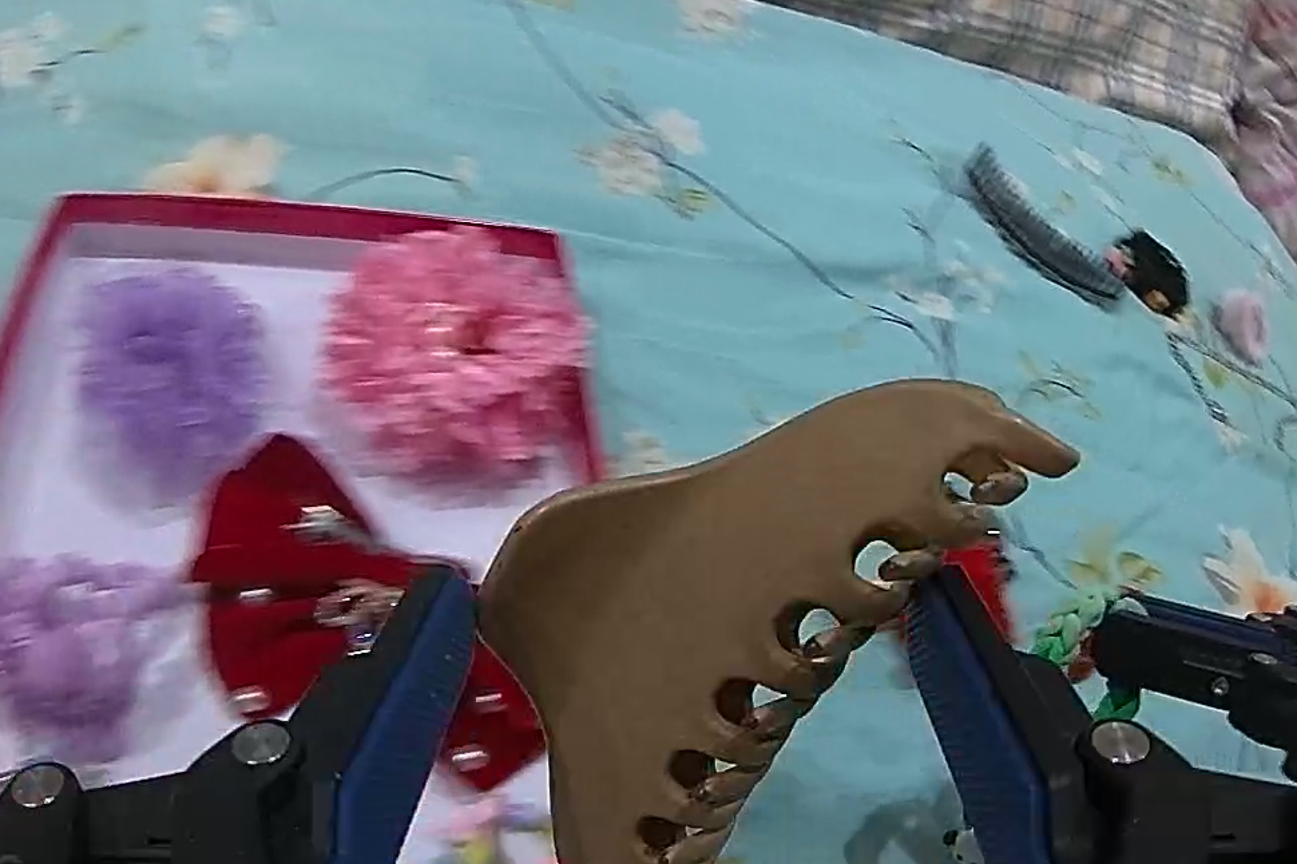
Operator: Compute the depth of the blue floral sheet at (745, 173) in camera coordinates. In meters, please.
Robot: About 0.436 meters from the camera.
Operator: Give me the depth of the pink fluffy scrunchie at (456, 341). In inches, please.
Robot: Around 10.5 inches.
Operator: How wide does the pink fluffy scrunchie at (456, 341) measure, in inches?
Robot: Approximately 3.3 inches.
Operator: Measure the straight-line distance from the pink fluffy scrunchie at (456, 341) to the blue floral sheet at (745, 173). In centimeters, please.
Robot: It's about 22.2 centimeters.
